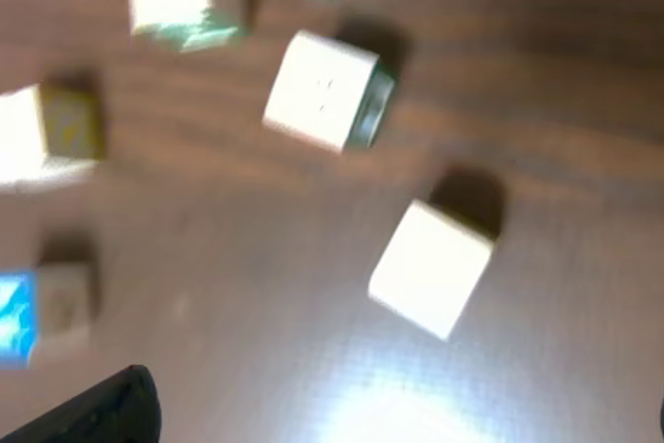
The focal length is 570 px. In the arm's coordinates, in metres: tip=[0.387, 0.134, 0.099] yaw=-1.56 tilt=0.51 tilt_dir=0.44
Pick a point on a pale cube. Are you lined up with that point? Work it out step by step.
Pale cube: at (431, 266)
Where the gripper would land: (459, 328)
Offset right in the image ≈ -0.009 m
Offset up in the image ≈ 0.019 m
Image right, in the arm's axes = (cos(yaw), sin(yaw)) = (cos(-1.56), sin(-1.56)) = (0.011, -1.000)
Image up, in the arm's axes = (-sin(yaw), cos(yaw)) = (1.000, 0.011)
Move = offset right * image right + offset up * image up = -0.009 * (0.011, -1.000) + 0.019 * (1.000, 0.011) = (0.019, 0.009) m
Target = tip + move = (0.387, 0.134) + (0.019, 0.009) = (0.406, 0.143) m
Length of the move = sqrt(0.019^2 + 0.009^2) = 0.021 m
Lined up (within 0.02 m)? 0.021 >= 0.02, so no
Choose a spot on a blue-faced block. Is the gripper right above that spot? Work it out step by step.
Blue-faced block: at (4, 317)
Where the gripper would land: (459, 328)
Offset right in the image ≈ -0.175 m
Offset up in the image ≈ -0.004 m
Image right, in the arm's axes = (cos(yaw), sin(yaw)) = (cos(-1.56), sin(-1.56)) = (0.011, -1.000)
Image up, in the arm's axes = (-sin(yaw), cos(yaw)) = (1.000, 0.011)
Move = offset right * image right + offset up * image up = -0.175 * (0.011, -1.000) + (-0.004) * (1.000, 0.011) = (-0.006, 0.175) m
Target = tip + move = (0.387, 0.134) + (-0.006, 0.175) = (0.381, 0.309) m
Length of the move = sqrt((-0.006)^2 + 0.175^2) = 0.175 m
Lined up (within 0.02 m)? 0.175 >= 0.02, so no
